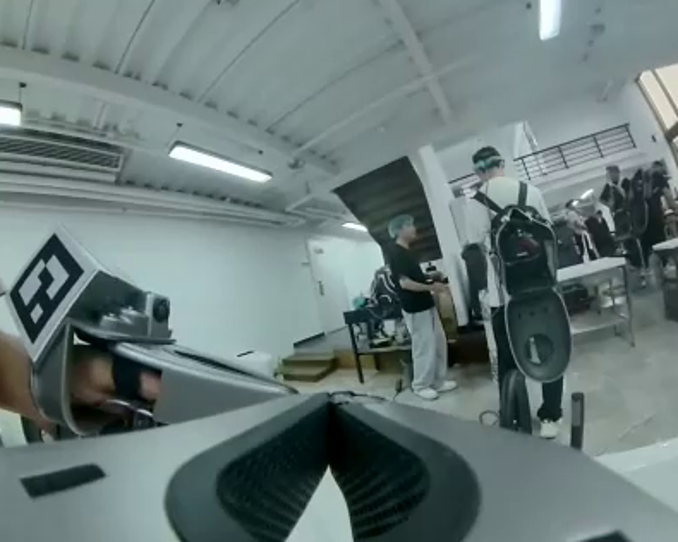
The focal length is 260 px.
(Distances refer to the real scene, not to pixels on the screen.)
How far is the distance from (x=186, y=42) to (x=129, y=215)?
6.924 feet

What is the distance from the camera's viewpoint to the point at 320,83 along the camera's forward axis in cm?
165.1

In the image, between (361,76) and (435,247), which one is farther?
(435,247)

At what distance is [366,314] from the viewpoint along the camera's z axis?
106.62 inches

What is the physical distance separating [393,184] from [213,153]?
230.2 cm

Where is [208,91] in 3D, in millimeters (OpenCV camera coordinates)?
(-896, -1248, 1462)

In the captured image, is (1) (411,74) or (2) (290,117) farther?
(2) (290,117)

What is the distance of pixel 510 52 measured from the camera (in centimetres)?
145.7

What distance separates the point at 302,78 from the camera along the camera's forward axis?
5.157 feet

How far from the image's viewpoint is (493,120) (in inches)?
94.00

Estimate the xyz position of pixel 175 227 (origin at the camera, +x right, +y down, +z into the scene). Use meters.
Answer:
(-2.006, -0.538, 2.845)

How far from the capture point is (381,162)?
2873mm

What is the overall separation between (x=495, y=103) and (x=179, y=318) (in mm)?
4167

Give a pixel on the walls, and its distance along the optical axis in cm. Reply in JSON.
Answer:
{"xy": [189, 266], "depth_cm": 295.6}

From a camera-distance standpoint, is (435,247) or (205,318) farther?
(435,247)

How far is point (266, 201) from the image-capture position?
3.459 meters

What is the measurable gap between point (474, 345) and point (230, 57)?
3387mm

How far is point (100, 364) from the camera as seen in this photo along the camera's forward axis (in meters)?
0.100
